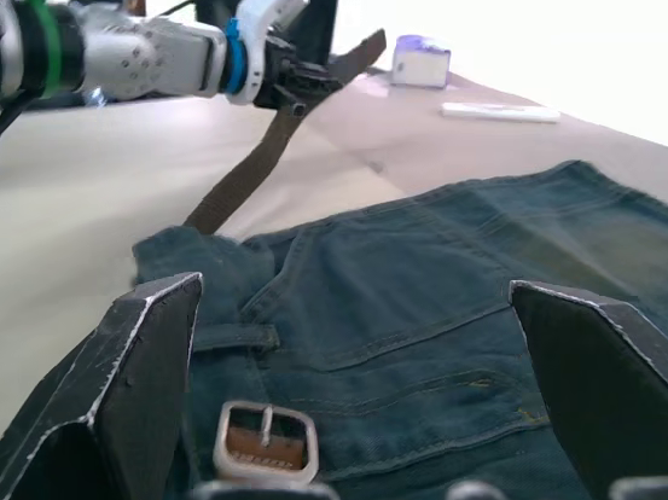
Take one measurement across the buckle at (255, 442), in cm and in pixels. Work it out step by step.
True size ≈ 4.2 cm
Endpoints: (217, 437), (317, 451)
Size in the image = √((317 − 217)² + (451 − 437)²) = 101 px
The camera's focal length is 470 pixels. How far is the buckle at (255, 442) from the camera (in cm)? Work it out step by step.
Depth = focal length × true size ÷ size in the image = 470 × 4.2 ÷ 101 = 19.5 cm
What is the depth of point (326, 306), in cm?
29.7
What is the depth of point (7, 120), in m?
0.299
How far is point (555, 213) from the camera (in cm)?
42.3
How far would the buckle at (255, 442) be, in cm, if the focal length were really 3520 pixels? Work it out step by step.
Depth = focal length × true size ÷ size in the image = 3520 × 4.2 ÷ 101 = 146.4 cm
